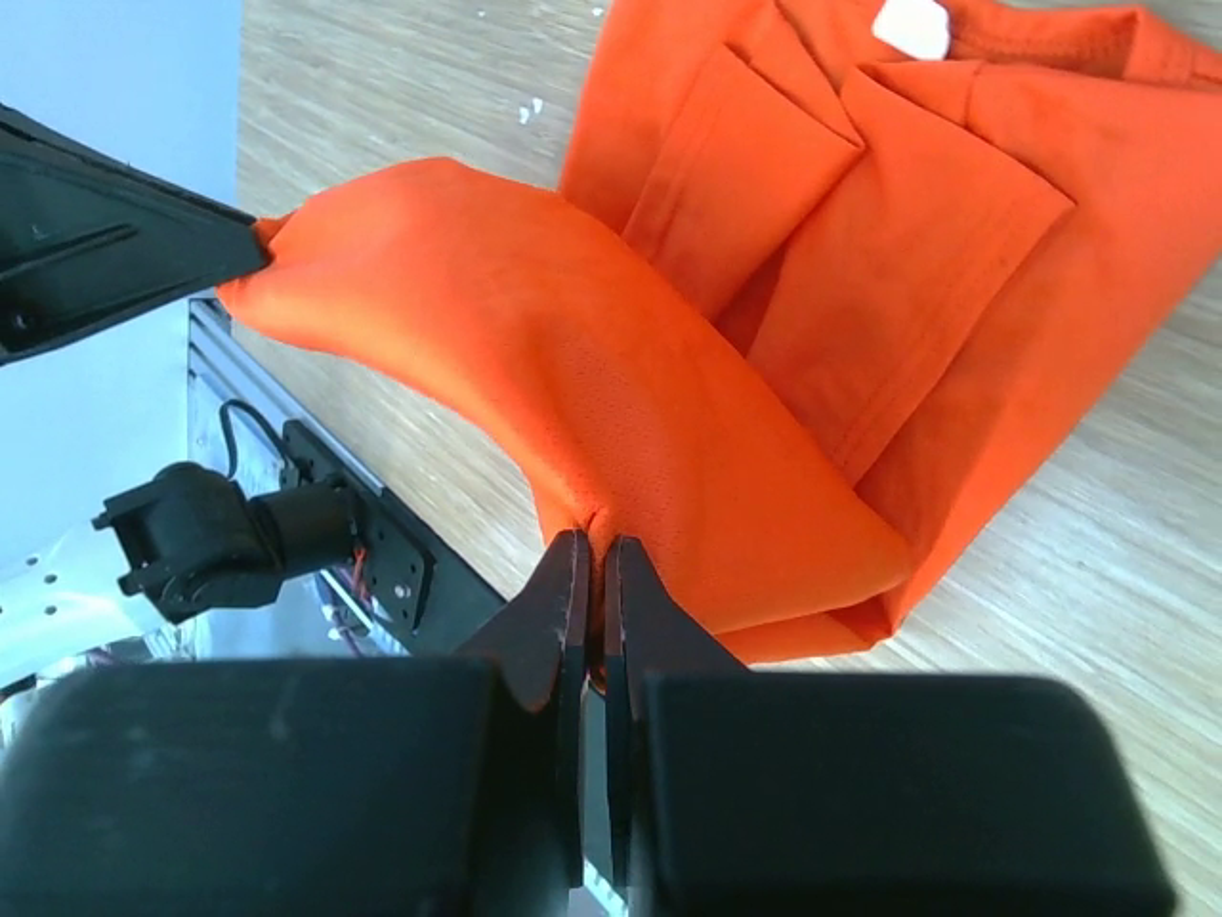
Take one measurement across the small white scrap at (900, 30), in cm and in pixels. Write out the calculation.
Actual span ≈ 2.4 cm
Edges: (873, 30), (949, 30)
Span in the image = 949 - 873 = 76 px
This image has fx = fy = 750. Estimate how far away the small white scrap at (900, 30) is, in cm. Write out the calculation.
Distance from the camera = focal length × actual span / span in the image = 750 × 2.4 / 76 = 23.7 cm
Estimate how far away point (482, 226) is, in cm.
20.7
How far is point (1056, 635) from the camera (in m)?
0.245
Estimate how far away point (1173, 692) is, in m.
0.226
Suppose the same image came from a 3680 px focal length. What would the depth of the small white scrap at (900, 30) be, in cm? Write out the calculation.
Distance from the camera = focal length × actual span / span in the image = 3680 × 2.4 / 76 = 116.2 cm
